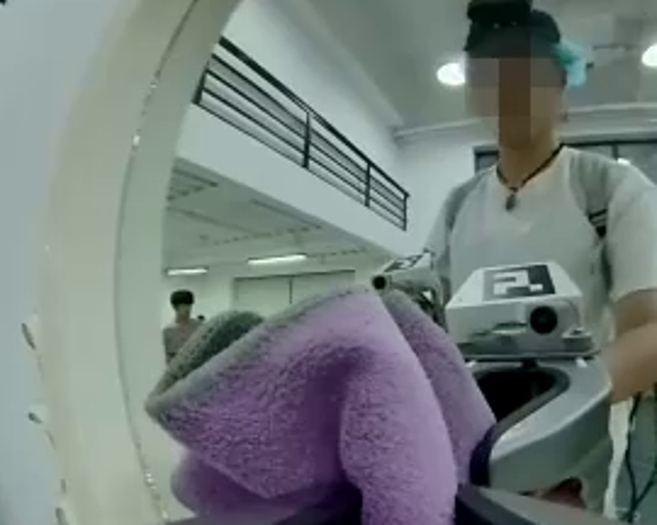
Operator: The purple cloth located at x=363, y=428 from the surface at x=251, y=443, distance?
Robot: 3.6 centimetres.
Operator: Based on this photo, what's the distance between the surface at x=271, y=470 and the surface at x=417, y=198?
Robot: 626.3 centimetres.
